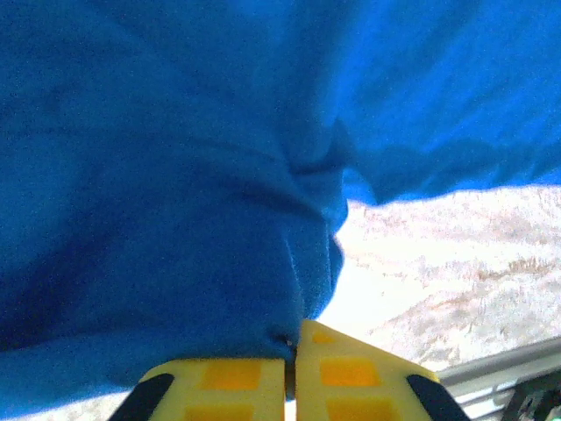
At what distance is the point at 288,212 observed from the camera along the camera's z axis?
0.423ft

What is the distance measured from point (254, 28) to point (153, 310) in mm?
95

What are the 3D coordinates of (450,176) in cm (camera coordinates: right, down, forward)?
(8.3, -1.7, 17.1)

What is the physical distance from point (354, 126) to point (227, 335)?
99 millimetres

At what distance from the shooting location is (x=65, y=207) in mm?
115

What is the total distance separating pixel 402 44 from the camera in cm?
13.3

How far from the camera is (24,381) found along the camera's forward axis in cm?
9.2

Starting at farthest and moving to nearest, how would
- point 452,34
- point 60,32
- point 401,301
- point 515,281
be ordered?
point 515,281 → point 401,301 → point 452,34 → point 60,32

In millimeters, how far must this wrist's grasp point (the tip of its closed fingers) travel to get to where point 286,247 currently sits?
33

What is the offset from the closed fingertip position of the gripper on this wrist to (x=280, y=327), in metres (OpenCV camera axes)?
(-0.002, -0.007, -0.010)

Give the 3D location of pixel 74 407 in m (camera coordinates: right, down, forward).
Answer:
(-0.094, 0.088, 0.153)

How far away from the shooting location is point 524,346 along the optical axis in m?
0.284

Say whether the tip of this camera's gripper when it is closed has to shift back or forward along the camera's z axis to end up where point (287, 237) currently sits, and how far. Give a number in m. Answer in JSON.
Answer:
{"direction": "forward", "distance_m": 0.030}

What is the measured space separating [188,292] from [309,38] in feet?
0.311

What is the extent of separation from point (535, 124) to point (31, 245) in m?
0.232

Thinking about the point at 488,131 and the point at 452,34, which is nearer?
the point at 452,34

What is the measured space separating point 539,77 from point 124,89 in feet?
0.605

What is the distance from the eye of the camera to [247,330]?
81 mm

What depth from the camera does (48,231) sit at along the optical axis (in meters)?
0.115

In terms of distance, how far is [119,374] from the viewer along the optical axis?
0.286 ft

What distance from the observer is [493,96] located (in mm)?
160

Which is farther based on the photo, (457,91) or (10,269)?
(457,91)

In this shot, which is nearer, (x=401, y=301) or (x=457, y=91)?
(x=457, y=91)

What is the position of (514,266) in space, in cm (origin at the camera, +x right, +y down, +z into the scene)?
(15.6, 3.7, 23.1)

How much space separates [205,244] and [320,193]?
49mm

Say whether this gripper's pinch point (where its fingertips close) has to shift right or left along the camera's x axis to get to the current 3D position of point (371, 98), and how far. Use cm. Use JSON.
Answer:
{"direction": "right", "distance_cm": 3.4}

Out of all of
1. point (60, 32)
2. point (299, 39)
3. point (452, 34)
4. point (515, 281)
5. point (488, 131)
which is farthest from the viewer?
point (515, 281)
